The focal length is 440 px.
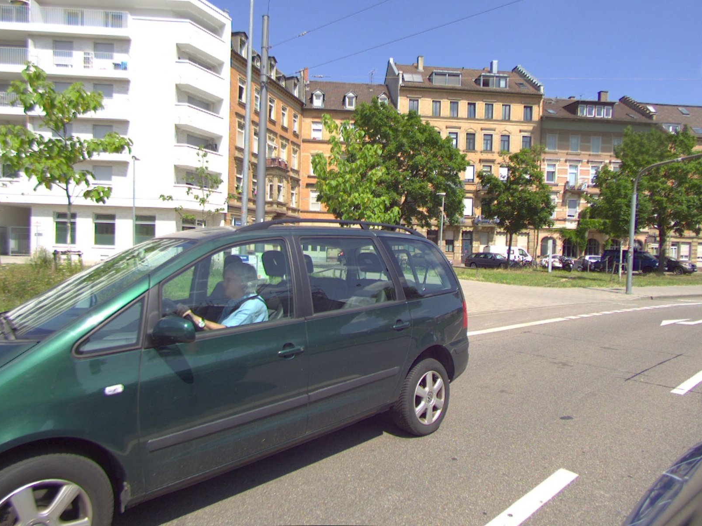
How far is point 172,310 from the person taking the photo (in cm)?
383

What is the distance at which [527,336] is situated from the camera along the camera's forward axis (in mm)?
8622

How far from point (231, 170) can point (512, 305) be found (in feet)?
87.4

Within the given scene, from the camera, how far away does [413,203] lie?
3238cm

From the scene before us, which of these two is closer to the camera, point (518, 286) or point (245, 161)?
point (245, 161)

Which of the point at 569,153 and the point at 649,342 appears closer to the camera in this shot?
the point at 649,342

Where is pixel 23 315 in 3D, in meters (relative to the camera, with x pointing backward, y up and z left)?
(-2.75, -0.33, 2.16)

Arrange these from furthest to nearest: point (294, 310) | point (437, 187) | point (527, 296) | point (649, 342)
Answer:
point (437, 187)
point (527, 296)
point (649, 342)
point (294, 310)

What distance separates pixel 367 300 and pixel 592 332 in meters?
7.39

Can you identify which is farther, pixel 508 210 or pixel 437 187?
pixel 508 210

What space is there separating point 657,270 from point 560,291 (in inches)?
851

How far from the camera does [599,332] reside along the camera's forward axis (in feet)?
30.6

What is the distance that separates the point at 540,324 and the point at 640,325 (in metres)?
2.26

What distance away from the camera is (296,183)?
4514 cm

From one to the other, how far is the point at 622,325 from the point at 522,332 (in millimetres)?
2865

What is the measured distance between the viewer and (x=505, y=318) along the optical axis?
11.1 meters

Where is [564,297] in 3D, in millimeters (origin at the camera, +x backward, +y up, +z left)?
(-16691, -1234, -7918)

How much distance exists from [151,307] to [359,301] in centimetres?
179

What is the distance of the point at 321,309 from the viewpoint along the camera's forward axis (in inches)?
163

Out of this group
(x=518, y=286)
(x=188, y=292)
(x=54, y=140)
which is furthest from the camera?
(x=518, y=286)

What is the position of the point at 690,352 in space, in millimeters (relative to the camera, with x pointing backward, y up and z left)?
(-7538, -1416, -5587)

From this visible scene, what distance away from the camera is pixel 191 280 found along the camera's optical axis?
8.25 ft

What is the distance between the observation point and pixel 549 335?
8.83 metres
